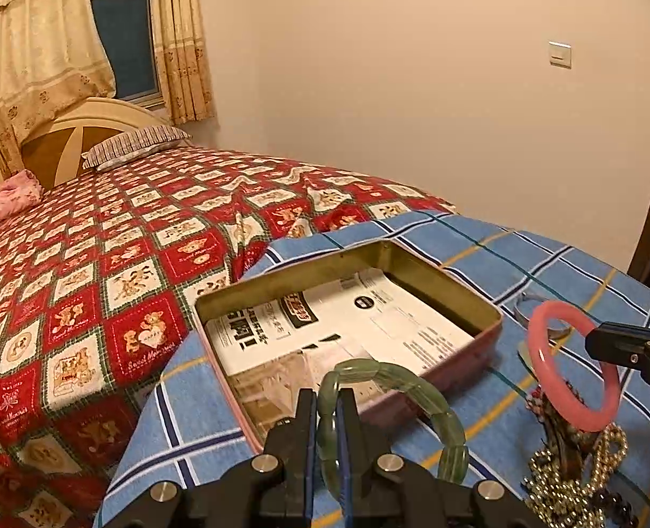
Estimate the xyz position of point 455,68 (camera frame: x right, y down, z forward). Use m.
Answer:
(0.552, -0.869, 1.161)

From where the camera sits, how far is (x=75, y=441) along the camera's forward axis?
0.799ft

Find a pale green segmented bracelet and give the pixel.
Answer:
(415,389)

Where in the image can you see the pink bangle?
[546,368]

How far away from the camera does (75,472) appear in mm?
249

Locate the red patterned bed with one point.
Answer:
(52,320)

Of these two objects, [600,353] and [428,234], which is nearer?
[600,353]

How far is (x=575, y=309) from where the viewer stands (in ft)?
0.510

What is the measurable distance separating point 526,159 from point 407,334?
121.8 cm

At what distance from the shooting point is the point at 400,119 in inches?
59.11

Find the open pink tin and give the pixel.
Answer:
(490, 320)

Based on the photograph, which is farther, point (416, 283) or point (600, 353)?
point (416, 283)

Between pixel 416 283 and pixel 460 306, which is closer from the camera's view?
pixel 460 306

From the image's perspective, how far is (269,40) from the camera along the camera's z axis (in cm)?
193.2

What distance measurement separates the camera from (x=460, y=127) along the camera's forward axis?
1.277 metres

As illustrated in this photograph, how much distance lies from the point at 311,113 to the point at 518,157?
1.307 metres

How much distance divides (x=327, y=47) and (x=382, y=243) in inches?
71.05

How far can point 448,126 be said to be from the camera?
4.324ft

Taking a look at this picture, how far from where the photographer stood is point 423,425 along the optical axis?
19.4 centimetres

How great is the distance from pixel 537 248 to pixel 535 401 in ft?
0.842

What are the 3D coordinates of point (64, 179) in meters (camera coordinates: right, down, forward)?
(-1.574, -0.594, 1.503)
